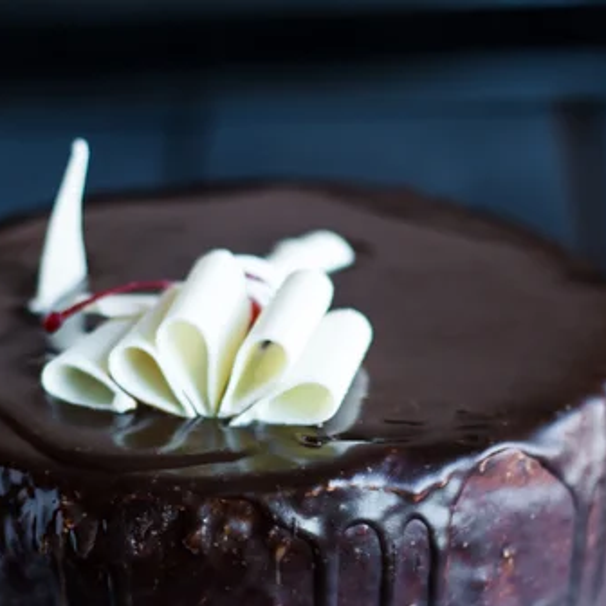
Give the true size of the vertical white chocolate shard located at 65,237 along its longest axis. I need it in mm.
50 millimeters

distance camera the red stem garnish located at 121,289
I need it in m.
0.699 meters

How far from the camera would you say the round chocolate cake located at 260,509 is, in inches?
24.5 inches

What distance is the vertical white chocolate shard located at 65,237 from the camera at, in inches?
28.1 inches

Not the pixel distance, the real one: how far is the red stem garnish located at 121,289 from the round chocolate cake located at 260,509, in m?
0.106 meters

